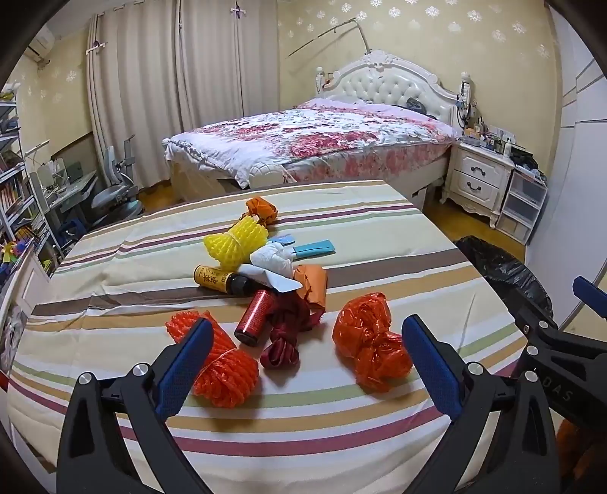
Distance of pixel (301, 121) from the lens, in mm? Depth: 1270 millimeters.
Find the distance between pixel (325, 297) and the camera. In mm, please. Looks like 235 millimeters.
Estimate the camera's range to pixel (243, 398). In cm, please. Around 13.7 centimeters.
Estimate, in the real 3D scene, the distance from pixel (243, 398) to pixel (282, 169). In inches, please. ~23.4 inches
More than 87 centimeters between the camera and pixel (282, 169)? no
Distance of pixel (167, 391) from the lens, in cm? 5.8 centimeters from the camera.
